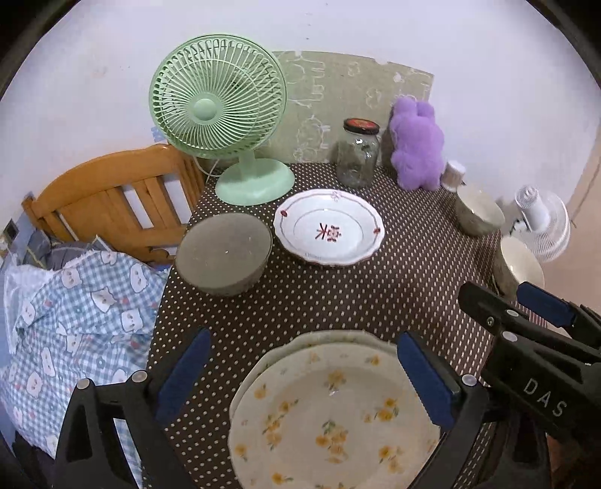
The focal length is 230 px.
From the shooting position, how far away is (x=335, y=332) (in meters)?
0.236

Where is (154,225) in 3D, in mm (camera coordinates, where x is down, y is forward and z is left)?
(-116, 624, 476)

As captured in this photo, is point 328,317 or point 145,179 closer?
point 328,317

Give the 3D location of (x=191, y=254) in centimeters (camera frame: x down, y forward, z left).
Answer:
(-0.9, 27.5, 14.4)

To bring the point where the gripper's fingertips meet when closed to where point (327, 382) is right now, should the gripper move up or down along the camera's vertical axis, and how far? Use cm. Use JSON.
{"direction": "down", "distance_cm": 8.6}

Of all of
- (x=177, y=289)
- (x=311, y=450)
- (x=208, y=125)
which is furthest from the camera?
(x=177, y=289)

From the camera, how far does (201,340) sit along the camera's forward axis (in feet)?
0.310

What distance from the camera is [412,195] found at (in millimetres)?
459

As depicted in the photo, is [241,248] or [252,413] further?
[241,248]

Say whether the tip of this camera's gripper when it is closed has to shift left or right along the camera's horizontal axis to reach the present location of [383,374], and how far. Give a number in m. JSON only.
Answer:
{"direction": "right", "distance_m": 0.080}

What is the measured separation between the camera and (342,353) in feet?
0.708

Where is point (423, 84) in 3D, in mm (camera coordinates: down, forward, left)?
(-414, 362, -282)

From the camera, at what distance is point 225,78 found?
207mm

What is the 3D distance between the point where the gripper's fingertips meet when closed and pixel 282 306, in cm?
16.8

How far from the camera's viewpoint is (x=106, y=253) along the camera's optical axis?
0.576m

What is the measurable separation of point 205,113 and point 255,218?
16.6 cm

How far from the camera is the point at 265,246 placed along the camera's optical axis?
275mm

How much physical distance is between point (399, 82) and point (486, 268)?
0.438 meters

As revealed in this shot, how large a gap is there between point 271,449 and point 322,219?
0.343m

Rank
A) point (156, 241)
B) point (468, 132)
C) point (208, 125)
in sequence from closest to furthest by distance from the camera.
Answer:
point (208, 125) < point (468, 132) < point (156, 241)

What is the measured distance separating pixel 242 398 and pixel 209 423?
2.79 inches

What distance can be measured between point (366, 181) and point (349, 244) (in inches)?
7.09

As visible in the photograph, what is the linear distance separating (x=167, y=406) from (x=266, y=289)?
0.250 m

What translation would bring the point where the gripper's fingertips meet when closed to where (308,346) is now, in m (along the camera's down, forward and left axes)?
(0.052, 0.094, -0.007)

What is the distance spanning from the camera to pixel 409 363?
0.093 meters

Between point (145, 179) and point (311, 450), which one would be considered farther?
point (145, 179)

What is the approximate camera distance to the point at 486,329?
0.084 meters
